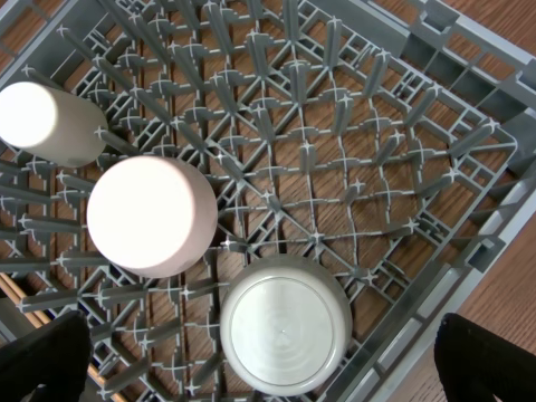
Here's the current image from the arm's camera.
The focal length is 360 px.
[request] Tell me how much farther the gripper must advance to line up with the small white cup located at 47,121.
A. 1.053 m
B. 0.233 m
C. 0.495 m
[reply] B
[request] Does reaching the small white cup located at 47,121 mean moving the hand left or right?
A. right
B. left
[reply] B
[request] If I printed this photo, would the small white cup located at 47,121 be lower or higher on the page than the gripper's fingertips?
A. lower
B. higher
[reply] B
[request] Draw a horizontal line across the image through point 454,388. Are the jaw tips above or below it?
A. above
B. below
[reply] A
